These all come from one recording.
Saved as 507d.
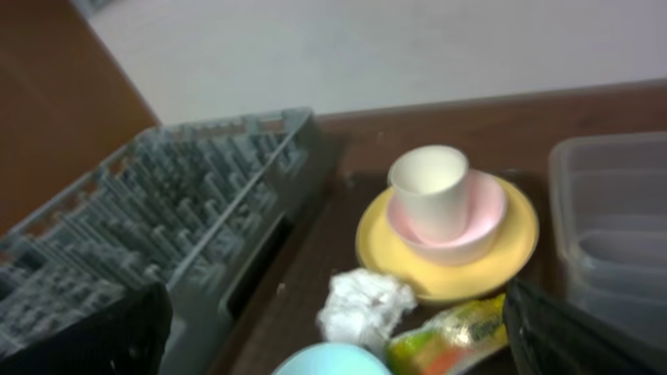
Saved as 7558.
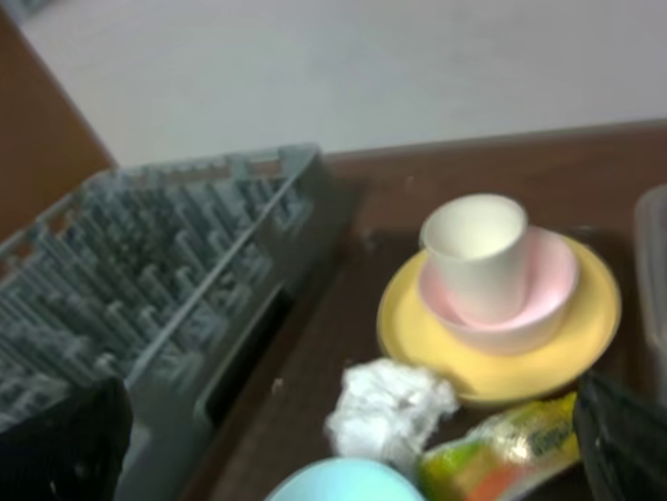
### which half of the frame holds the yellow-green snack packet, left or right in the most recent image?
Right.

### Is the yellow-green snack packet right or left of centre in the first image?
Right.

